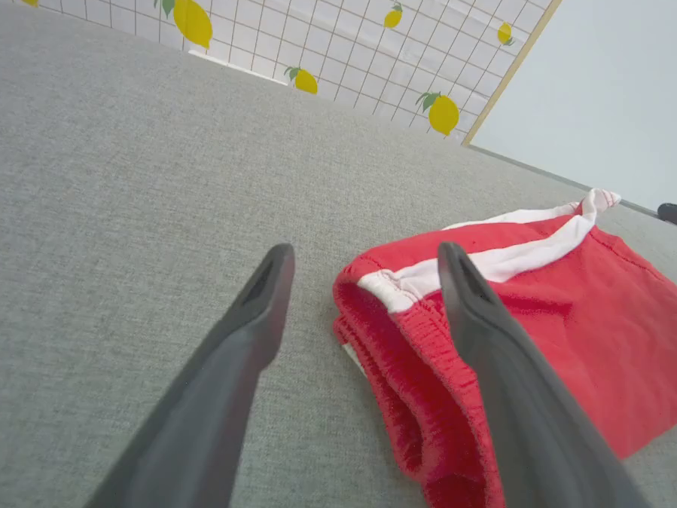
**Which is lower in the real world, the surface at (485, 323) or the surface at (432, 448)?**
The surface at (432, 448).

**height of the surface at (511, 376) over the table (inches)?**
4.0 in.

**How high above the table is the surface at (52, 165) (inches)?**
0.0 in.

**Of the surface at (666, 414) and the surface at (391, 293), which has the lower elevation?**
The surface at (666, 414).

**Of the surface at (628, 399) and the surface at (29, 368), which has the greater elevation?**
The surface at (628, 399).

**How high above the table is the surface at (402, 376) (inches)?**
1.2 in.

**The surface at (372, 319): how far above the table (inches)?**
1.1 in.

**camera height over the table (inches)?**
6.1 in.

